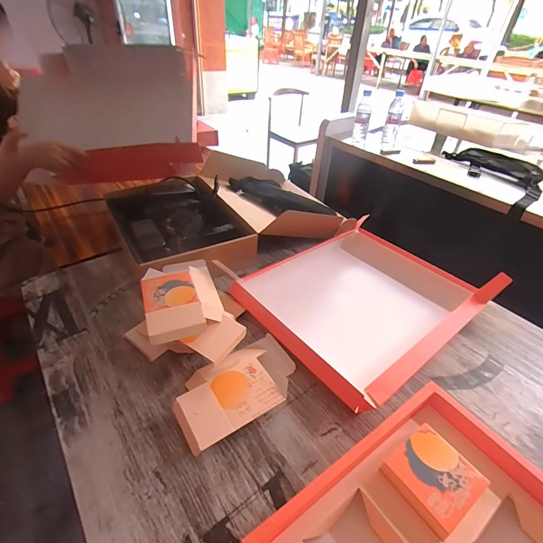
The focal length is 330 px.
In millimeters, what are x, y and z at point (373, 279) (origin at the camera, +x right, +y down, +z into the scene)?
(234, 18, 752)

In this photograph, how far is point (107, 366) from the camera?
53.5cm

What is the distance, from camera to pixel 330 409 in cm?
49.3

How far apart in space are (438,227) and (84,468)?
1.44 metres

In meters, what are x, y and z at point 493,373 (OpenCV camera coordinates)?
(0.381, 0.175, 0.561)

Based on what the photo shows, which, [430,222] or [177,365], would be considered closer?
[177,365]

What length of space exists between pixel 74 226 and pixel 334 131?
1013 mm

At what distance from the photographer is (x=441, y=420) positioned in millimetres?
445

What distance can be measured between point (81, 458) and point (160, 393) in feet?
0.40

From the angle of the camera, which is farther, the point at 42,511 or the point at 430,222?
the point at 430,222

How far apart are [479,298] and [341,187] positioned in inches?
71.02

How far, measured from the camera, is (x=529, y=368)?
1.871 ft

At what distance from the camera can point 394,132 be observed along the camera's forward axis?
125.5cm

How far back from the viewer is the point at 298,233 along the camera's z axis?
0.79 metres

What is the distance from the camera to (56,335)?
0.57 m

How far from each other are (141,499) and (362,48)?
2.62m

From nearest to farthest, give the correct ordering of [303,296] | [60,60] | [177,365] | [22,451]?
[177,365] → [303,296] → [60,60] → [22,451]

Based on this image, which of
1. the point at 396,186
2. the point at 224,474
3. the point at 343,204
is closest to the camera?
the point at 224,474

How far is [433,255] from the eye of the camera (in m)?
1.44

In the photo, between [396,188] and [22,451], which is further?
[396,188]

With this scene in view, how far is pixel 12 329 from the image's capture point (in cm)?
114.4

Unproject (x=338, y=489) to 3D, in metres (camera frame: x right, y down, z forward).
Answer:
(0.078, 0.254, 0.380)

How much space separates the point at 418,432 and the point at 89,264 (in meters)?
0.72
